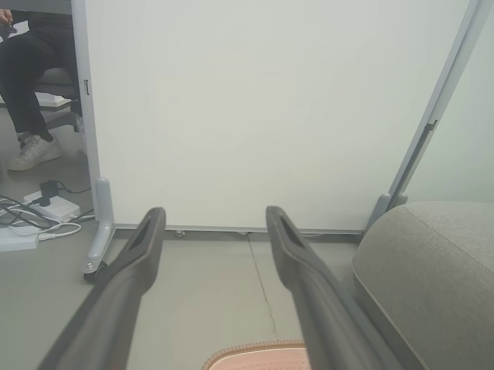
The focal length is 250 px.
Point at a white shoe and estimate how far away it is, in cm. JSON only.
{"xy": [40, 150], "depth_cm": 129.8}
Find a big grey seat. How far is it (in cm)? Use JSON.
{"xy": [452, 263], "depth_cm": 43.1}
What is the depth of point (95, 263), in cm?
65.3
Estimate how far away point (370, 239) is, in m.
0.62
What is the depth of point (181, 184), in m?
0.75
